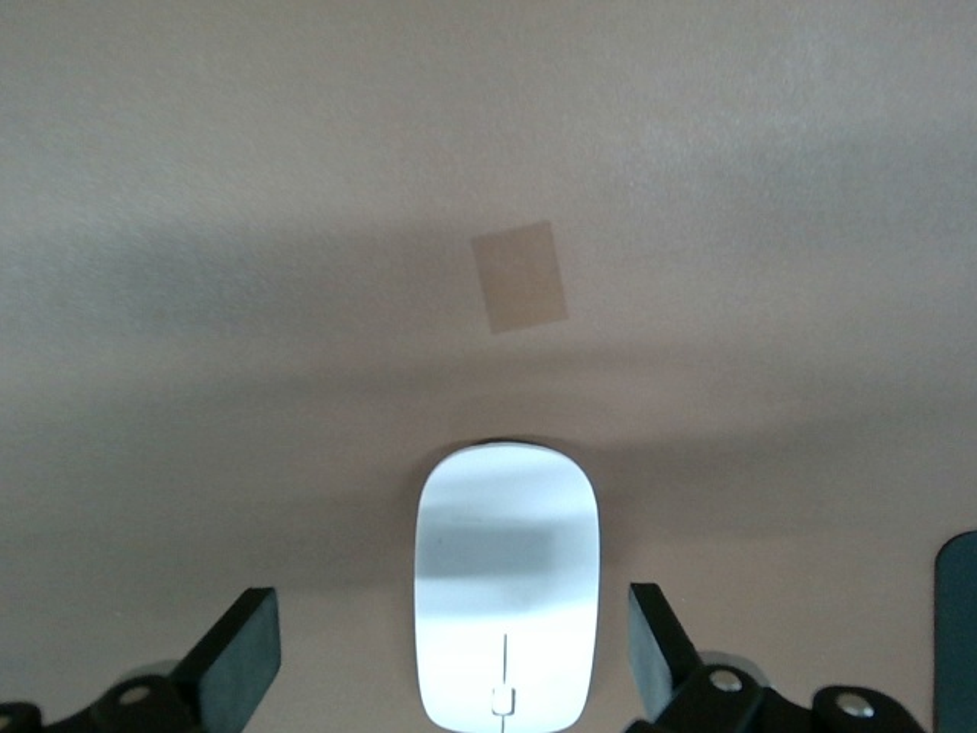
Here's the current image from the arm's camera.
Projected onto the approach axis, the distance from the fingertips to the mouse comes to 22 mm.
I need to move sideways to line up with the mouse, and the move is 15 mm to the right.
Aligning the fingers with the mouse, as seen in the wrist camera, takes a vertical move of 7 mm up.
